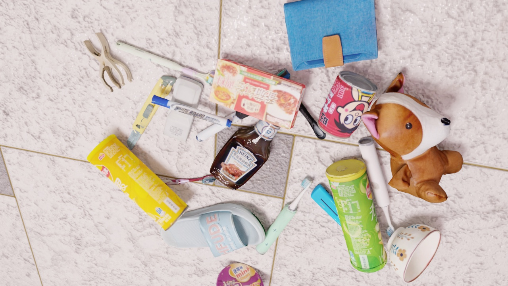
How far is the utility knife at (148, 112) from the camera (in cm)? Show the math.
Edges: (172, 75), (127, 144)
Physical size parallel to the image plane ≈ 15.9 cm
Size in the image = √((172 − 127)² + (144 − 75)²) = 82 px
Focal length ≈ 360 px
Depth = focal length × physical size ÷ size in the image = 360 × 15.9 ÷ 82 = 69.8 cm
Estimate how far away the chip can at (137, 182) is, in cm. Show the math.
Edges: (97, 144), (176, 220)
Physical size parallel to the image plane ≈ 22.0 cm
Size in the image = √((176 − 97)² + (220 − 144)²) = 110 px
Depth = focal length × physical size ÷ size in the image = 360 × 22.0 ÷ 110 = 72.0 cm
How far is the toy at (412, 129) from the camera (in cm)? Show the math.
Edges: (363, 114), (447, 198)
Physical size parallel to the image plane ≈ 18.6 cm
Size in the image = √((447 − 363)² + (198 − 114)²) = 119 px
Depth = focal length × physical size ÷ size in the image = 360 × 18.6 ÷ 119 = 56.3 cm
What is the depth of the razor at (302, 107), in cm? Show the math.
Edges: (280, 70), (324, 138)
Physical size parallel to the image plane ≈ 13.9 cm
Size in the image = √((324 − 280)² + (138 − 70)²) = 81 px
Depth = focal length × physical size ÷ size in the image = 360 × 13.9 ÷ 81 = 61.8 cm
